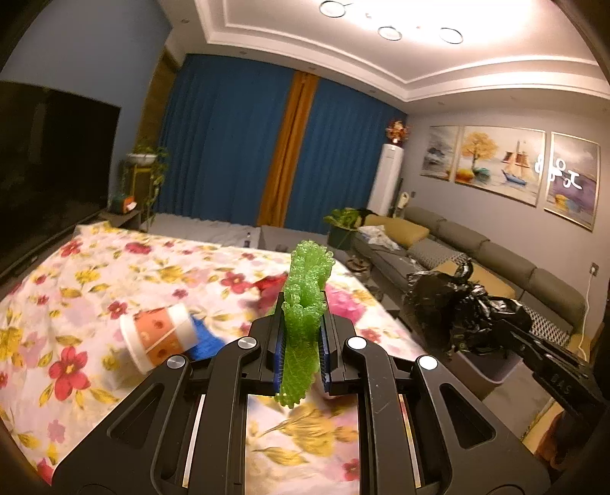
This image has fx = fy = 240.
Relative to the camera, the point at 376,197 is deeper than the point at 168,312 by 3.18m.
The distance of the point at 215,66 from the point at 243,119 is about 0.99m.
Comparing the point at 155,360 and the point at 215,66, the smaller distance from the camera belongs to the point at 155,360.
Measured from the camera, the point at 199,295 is 0.38m away.
